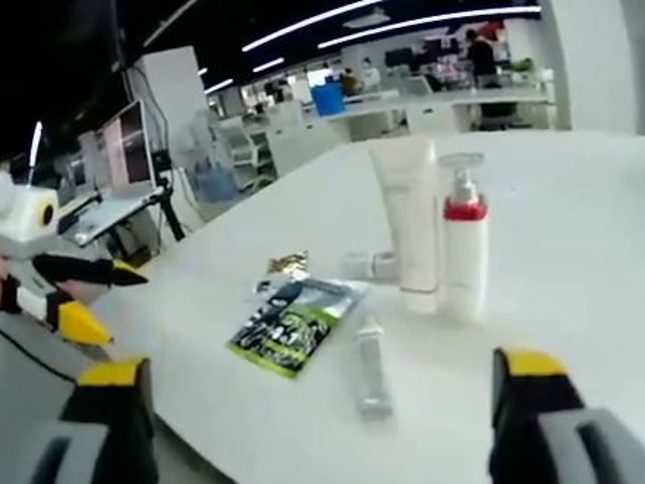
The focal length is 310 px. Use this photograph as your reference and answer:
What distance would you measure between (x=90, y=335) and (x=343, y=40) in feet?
20.589

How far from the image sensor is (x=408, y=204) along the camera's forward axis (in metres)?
0.263

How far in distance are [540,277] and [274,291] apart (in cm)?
35.1

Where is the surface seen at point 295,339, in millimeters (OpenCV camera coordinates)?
(-30, 109, 329)

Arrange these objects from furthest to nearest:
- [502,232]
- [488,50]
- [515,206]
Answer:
[488,50], [515,206], [502,232]

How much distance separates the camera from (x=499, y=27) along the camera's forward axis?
13.055 feet

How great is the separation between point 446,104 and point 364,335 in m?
2.341

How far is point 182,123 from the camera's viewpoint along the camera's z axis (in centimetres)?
424.7

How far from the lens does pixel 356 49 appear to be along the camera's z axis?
509.4 cm

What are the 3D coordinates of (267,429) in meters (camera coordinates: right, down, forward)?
(-0.048, 0.167, 0.234)

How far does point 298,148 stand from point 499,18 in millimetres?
4876

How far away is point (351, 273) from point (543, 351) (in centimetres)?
26.2

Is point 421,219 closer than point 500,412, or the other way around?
point 500,412

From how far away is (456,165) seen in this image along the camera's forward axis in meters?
0.226

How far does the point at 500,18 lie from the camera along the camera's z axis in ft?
12.705

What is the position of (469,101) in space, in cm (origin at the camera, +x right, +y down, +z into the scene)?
(117.7, -109.2, 205.2)

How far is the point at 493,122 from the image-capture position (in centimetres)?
280.0

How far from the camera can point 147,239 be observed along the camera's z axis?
2146mm

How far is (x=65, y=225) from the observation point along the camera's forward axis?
701 mm

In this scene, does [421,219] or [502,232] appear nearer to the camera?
[421,219]

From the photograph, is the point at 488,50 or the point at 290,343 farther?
the point at 488,50

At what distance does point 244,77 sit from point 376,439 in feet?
20.346

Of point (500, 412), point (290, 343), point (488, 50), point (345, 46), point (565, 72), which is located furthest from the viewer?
point (345, 46)
